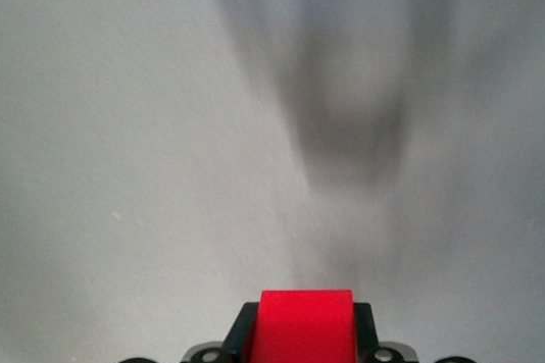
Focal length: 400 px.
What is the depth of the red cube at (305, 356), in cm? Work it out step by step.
True size: about 3.5 cm
Edge pixels: (247, 356), (357, 356)
Apparent size = 357 - 247 = 110 px
Depth = focal length * true size / apparent size = 400 * 3.5 / 110 = 12.7 cm
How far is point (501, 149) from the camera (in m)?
0.180
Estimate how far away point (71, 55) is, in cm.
16.2
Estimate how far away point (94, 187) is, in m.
0.203
